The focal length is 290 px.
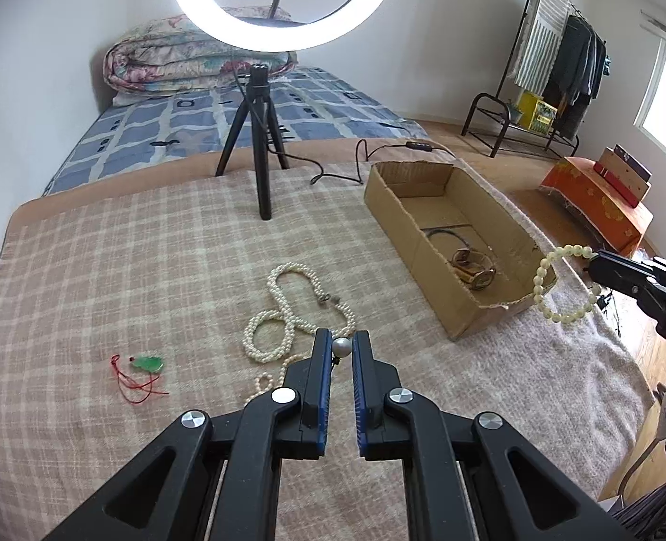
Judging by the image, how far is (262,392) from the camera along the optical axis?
0.222 meters

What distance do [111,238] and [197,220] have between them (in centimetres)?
12.8

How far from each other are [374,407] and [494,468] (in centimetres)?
3.8

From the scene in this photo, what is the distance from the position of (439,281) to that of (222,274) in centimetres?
22.9

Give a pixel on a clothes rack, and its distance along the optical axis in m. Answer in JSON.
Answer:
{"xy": [555, 74], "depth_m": 1.298}

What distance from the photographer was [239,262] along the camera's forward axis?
315 mm

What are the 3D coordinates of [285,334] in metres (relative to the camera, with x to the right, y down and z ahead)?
(-0.043, 0.058, 0.257)

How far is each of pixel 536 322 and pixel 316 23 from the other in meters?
0.464

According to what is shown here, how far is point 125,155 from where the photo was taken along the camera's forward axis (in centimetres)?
47.2

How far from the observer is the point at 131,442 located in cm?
16.7

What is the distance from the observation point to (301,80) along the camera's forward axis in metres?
1.034

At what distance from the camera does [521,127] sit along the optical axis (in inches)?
63.94

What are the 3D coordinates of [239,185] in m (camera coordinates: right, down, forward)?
(-0.141, -0.128, 0.412)

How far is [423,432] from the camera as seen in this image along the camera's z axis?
63 millimetres

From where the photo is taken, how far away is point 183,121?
0.597 metres

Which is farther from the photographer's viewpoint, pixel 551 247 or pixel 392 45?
pixel 392 45

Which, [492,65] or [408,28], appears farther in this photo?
[492,65]

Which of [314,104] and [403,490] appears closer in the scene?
[403,490]

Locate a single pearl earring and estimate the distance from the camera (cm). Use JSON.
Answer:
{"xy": [343, 346], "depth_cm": 11.8}
